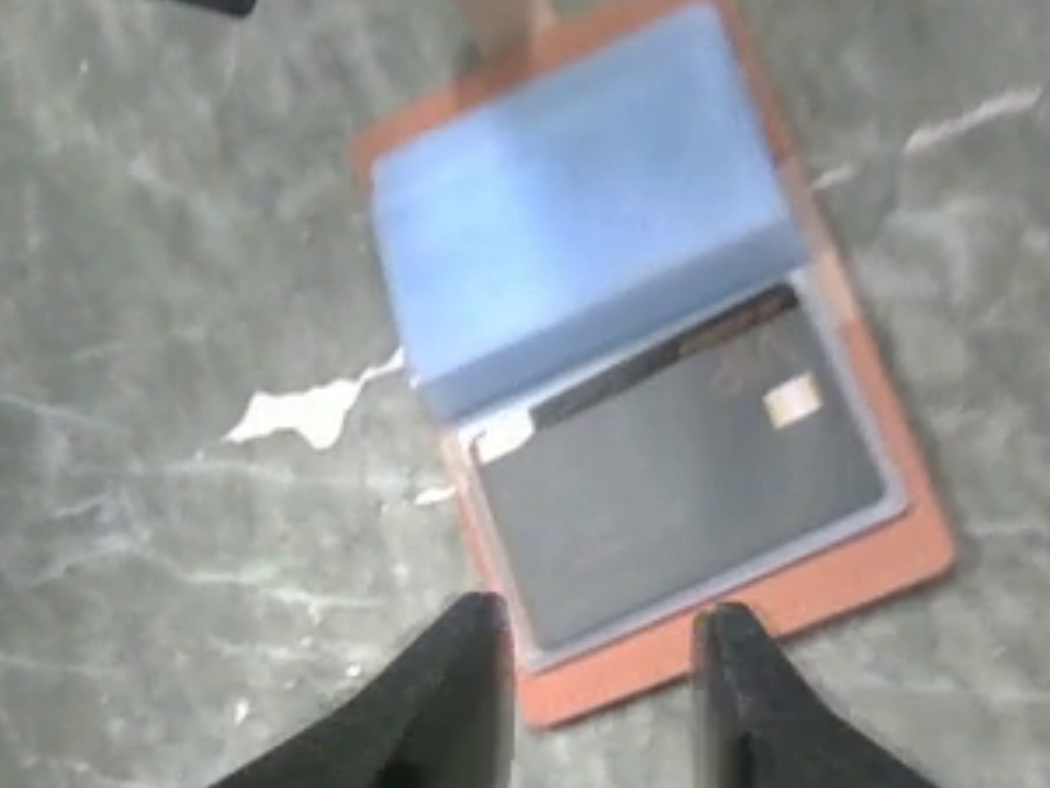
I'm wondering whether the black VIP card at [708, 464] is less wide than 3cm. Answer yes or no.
no
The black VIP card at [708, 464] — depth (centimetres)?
It's roughly 30.8cm from the lens.
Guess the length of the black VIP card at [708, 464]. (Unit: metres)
Around 0.089m long.
